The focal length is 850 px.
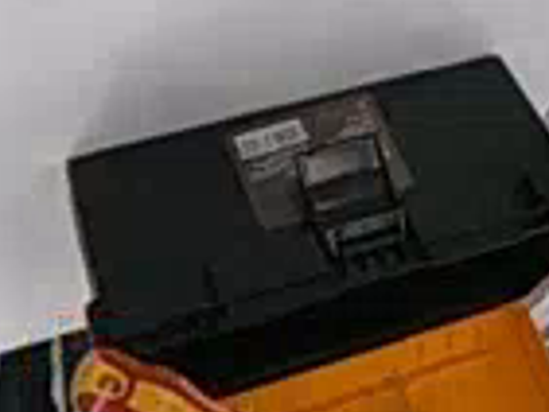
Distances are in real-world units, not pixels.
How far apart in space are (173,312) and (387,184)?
163mm

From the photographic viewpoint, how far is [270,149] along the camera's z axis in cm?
56.6

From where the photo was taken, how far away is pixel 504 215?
56.1cm

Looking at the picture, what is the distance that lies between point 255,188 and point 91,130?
112 mm

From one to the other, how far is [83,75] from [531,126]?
1.038 feet

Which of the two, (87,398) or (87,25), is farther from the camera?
(87,25)

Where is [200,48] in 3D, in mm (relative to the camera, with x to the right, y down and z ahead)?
(-44, -94, 497)

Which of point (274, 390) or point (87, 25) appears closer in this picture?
point (87, 25)

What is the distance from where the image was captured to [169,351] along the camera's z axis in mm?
653

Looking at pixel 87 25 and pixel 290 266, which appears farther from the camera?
pixel 290 266

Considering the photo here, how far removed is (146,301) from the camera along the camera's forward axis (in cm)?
50.5

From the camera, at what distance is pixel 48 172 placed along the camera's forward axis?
561 mm

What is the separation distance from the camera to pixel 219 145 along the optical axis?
0.57 meters

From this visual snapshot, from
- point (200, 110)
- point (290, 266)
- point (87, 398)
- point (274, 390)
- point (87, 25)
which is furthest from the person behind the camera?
point (274, 390)

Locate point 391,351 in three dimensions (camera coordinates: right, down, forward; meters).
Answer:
(0.097, 0.122, 0.723)

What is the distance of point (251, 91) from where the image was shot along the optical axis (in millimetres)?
562

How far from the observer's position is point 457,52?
0.61m

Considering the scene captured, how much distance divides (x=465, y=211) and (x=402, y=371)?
21.0 cm

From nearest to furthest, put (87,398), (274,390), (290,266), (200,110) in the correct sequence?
(87,398) < (290,266) < (200,110) < (274,390)

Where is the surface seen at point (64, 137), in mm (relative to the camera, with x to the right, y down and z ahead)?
(-134, -44, 529)

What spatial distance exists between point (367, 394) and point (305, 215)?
0.752 feet

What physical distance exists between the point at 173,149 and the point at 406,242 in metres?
0.16

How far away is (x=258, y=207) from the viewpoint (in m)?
0.55
